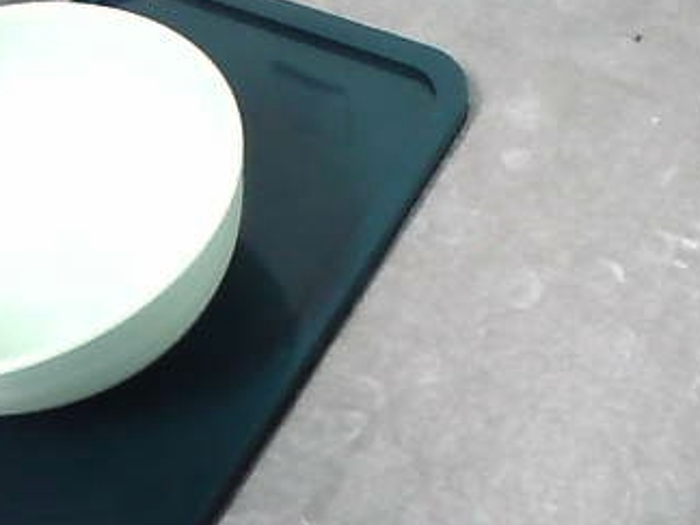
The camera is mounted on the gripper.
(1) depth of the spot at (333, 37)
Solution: 37.8 cm
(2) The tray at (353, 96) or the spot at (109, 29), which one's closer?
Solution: the spot at (109, 29)
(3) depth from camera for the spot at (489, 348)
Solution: 30.0 cm
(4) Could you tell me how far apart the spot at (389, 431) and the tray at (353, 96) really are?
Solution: 13.5 cm
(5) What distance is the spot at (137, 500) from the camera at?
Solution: 27.8 cm
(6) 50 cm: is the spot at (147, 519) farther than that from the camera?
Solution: no
